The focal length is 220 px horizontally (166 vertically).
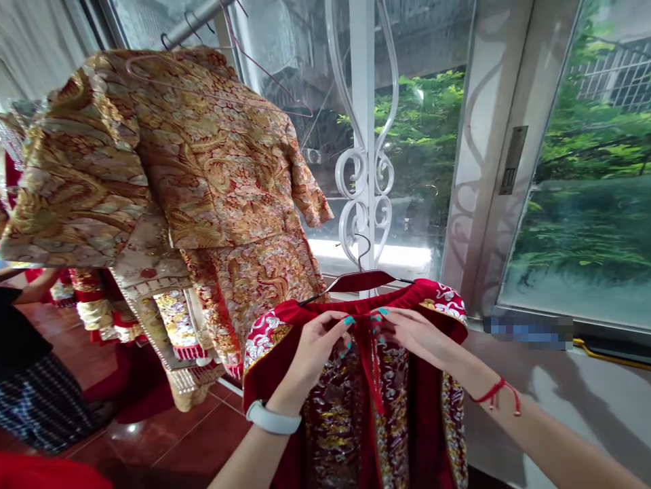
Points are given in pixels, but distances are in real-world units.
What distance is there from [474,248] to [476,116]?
1.381 ft

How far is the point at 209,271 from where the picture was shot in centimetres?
50.2

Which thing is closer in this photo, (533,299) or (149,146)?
(149,146)

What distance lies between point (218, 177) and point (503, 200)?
659mm

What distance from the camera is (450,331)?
0.42 meters

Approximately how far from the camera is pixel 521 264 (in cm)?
185.4

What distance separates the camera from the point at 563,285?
0.54m

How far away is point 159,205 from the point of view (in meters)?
0.44

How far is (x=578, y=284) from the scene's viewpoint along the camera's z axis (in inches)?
20.91

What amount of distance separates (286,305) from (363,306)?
5.62 inches

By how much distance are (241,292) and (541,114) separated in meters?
0.82

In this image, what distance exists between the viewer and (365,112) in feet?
1.03

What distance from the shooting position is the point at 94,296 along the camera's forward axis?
1.836ft

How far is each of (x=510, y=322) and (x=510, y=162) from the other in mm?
556

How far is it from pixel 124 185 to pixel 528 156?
2.590 ft

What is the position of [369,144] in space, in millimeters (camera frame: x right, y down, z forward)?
(71, -210, 340)

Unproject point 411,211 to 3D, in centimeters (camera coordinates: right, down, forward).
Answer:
(26.2, -13.3, 64.8)

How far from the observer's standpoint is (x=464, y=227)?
1.896ft

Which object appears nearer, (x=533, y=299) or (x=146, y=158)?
(x=146, y=158)

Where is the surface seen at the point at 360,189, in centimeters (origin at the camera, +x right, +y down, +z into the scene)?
(5.7, -11.8, 34.6)

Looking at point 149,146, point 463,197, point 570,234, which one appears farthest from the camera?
point 570,234

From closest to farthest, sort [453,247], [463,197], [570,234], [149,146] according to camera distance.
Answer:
[149,146], [463,197], [453,247], [570,234]

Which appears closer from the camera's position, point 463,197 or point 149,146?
point 149,146
